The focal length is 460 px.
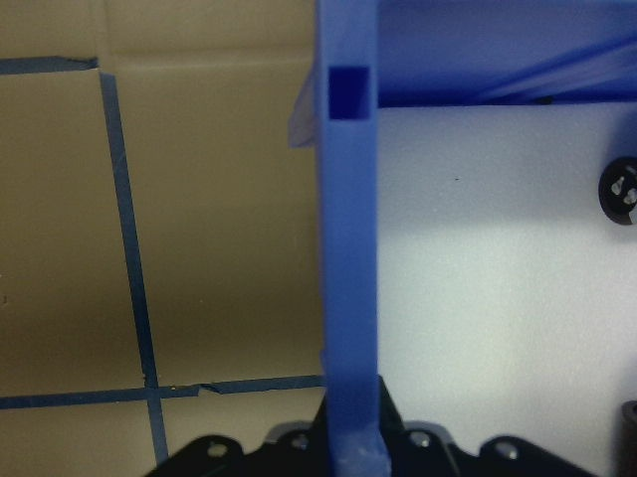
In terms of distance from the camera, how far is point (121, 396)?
34.8 cm

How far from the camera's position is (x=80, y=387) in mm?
344

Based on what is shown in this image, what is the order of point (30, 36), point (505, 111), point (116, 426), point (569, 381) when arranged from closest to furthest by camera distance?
point (505, 111), point (569, 381), point (30, 36), point (116, 426)

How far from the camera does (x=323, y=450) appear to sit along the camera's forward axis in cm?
11.1

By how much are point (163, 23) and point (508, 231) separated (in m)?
0.251

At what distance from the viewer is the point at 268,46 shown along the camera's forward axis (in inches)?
12.08

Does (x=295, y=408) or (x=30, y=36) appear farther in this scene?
(x=295, y=408)

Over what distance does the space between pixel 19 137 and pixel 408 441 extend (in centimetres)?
32.2

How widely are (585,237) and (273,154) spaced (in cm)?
19.7

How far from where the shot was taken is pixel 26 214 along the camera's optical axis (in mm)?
319

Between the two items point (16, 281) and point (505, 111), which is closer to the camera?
point (505, 111)

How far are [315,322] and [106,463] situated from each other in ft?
0.649

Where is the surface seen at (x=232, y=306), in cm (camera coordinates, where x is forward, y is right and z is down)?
(33.9, -6.6, 5.1)

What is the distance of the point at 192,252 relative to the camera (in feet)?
1.083

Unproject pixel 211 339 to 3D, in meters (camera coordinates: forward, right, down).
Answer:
(0.343, -0.083, 0.076)

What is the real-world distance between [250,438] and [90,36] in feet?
1.018

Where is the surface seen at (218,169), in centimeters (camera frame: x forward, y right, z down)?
(32.0, -7.2, -4.8)

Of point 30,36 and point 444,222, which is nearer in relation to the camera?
point 444,222

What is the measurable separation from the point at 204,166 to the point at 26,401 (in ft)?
0.741

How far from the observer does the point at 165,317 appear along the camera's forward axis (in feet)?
1.108

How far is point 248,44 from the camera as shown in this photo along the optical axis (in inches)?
12.05

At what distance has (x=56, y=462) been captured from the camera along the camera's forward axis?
0.355 meters

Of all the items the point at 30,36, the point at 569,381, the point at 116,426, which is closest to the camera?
the point at 569,381
